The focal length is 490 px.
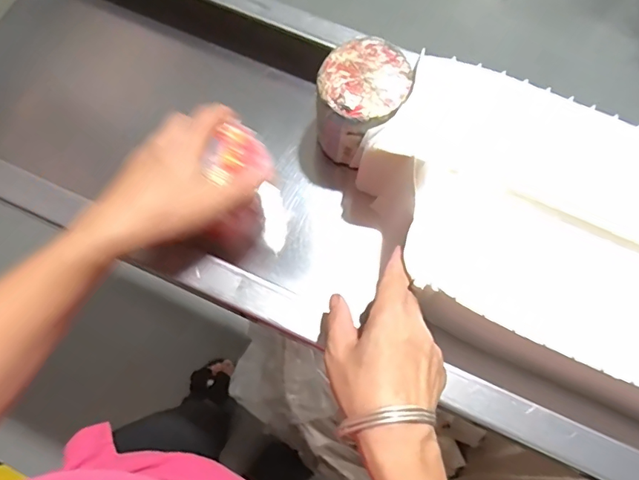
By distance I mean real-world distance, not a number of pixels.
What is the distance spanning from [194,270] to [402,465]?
22.4 centimetres

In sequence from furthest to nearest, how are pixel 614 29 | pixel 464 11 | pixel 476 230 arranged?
pixel 464 11
pixel 614 29
pixel 476 230

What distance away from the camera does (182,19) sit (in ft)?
2.18

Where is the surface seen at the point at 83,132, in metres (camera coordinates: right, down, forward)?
(-0.326, -0.148, 0.675)

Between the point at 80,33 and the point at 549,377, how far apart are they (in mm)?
735

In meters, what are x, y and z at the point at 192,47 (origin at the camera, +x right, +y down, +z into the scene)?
(-0.183, -0.278, 0.706)

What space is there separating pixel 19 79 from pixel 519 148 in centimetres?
56.9

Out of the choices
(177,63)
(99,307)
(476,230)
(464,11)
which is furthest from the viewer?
(464,11)

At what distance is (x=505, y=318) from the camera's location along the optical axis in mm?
366

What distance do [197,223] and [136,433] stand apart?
37.4 centimetres

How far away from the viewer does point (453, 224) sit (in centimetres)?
39.9

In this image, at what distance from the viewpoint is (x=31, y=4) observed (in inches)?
21.74

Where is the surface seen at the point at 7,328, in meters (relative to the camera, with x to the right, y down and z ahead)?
(-0.201, 0.057, 0.315)

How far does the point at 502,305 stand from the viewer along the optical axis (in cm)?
37.3

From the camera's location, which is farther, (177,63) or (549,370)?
(177,63)

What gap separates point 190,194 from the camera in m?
0.36

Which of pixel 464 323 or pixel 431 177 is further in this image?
pixel 464 323

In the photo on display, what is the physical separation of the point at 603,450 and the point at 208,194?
37.5cm

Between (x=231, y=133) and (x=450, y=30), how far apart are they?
1919 millimetres

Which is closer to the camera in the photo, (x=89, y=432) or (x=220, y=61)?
(x=89, y=432)

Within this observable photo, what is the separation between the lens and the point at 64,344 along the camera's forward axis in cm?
110.2

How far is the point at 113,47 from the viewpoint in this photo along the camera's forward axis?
646mm

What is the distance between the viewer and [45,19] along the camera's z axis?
0.57 m
